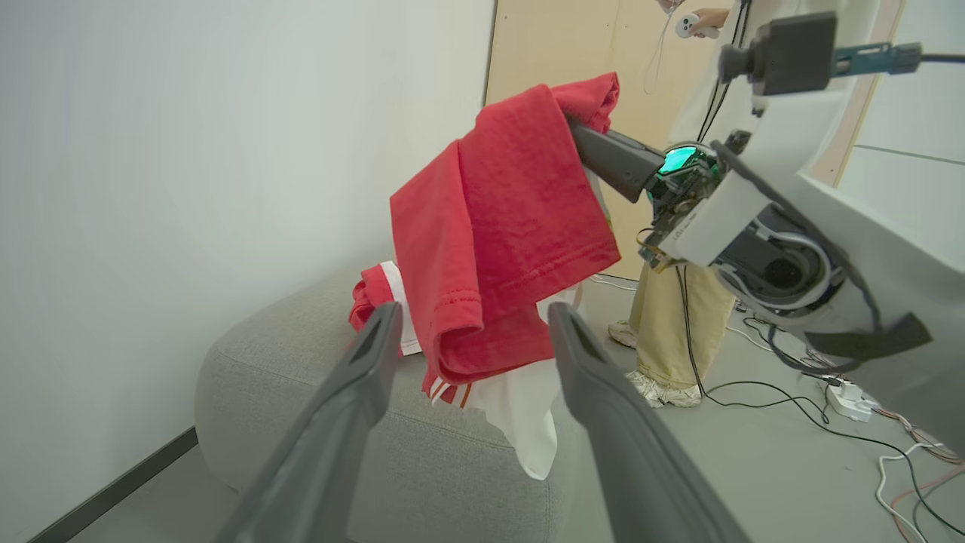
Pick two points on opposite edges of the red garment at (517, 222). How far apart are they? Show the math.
Real size ≈ 15.5 cm
Opposite edges: (493, 104), (545, 358)
Size in pixels = √((545 - 493)² + (358 - 104)²) = 259 px
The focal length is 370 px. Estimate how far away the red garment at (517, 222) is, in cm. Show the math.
Depth = focal length × real size / size in pixels = 370 × 15.5 / 259 = 22.1 cm
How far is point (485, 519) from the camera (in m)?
0.445
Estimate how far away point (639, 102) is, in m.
1.754
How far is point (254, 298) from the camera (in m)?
0.842
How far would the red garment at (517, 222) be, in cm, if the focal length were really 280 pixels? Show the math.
Depth = focal length × real size / size in pixels = 280 × 15.5 / 259 = 16.8 cm
